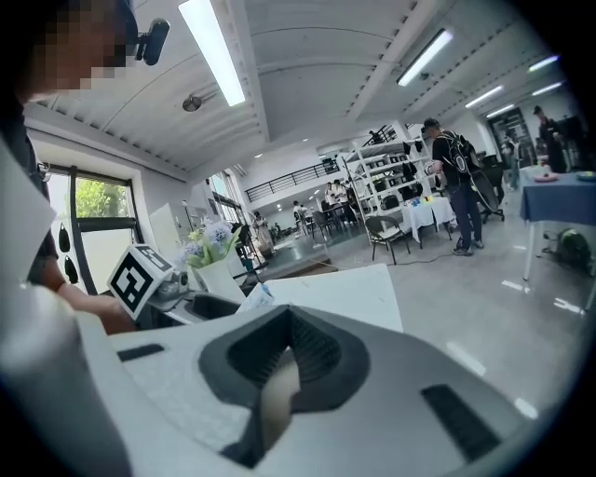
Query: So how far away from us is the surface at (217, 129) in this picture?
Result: About 180.9 cm from the camera.
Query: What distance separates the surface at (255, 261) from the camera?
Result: Close to 373.1 cm.
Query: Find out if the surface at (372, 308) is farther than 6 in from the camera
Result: yes
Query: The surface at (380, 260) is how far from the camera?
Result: The camera is 206.2 cm from the surface at (380, 260).
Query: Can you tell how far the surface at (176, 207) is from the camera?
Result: 154.7 cm, roughly.
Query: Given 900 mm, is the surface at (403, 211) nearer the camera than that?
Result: no
